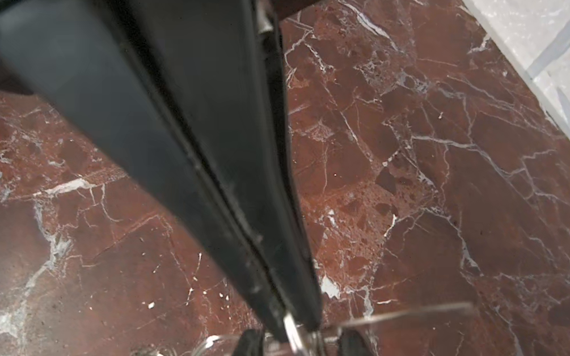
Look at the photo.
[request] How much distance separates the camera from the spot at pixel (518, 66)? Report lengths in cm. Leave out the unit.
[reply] 56.3
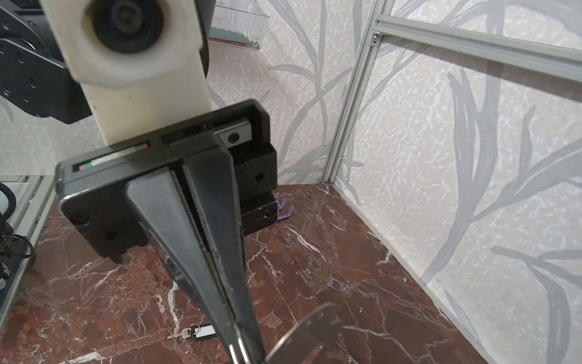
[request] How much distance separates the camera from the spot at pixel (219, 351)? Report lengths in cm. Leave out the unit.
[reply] 38.0
